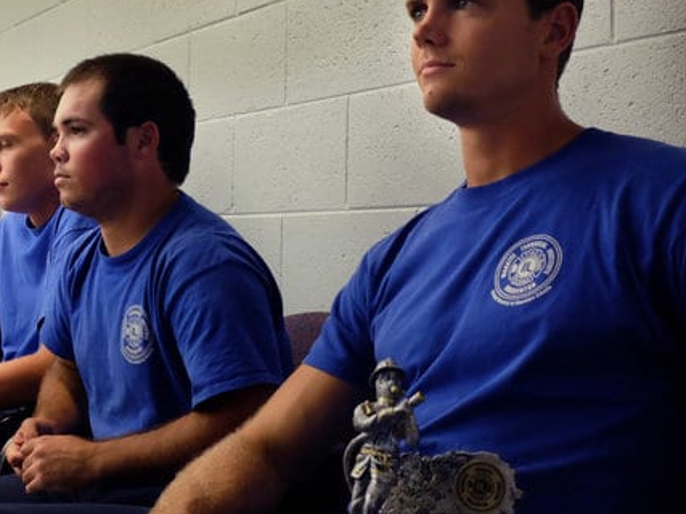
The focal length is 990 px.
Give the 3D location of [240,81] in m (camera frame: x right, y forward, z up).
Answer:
(-0.24, 2.31, 0.41)

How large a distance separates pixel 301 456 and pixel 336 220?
831 mm

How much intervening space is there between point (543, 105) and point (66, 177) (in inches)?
38.3

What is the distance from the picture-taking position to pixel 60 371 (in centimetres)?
193

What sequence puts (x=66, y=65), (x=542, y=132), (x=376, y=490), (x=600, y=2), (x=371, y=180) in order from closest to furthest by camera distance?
(x=376, y=490) → (x=542, y=132) → (x=600, y=2) → (x=371, y=180) → (x=66, y=65)

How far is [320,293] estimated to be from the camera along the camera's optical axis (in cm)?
208

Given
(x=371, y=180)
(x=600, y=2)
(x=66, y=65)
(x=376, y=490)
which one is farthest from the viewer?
(x=66, y=65)

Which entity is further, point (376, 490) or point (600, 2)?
point (600, 2)

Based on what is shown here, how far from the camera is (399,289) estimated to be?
1.28m

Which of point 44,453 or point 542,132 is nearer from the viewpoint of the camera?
point 542,132

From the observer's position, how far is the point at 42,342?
2.01 metres

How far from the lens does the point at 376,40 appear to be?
1.94 metres

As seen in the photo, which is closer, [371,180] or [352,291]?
[352,291]

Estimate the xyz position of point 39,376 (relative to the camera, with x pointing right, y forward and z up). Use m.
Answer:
(-0.66, 2.10, -0.26)

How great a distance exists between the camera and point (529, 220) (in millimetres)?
1146

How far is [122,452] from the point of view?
1547mm

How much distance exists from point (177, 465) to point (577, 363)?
72 centimetres

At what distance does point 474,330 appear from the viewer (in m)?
1.12

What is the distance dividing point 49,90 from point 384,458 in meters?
1.84

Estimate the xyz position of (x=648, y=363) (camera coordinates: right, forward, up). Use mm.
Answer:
(316, 1041, -111)

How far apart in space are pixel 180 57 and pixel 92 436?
110 centimetres

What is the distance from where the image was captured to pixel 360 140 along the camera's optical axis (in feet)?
6.47

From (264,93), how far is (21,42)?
1.52 meters
